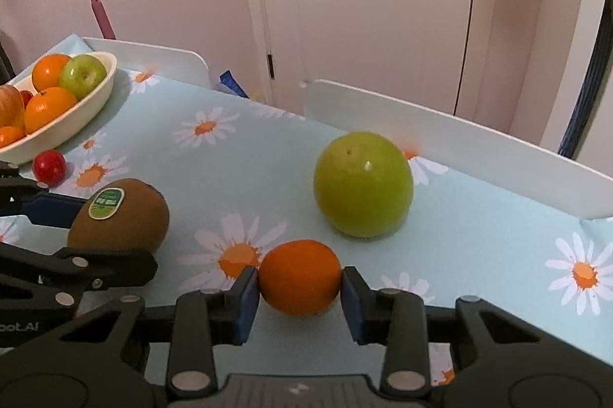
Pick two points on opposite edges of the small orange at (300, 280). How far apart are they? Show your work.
Real size ~ 3.0 cm
Opposite edges: (300, 240), (300, 316)
Apparent size = 316 - 240 = 76 px
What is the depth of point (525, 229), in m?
0.186
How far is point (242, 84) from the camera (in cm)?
145.1
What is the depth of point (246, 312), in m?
0.105
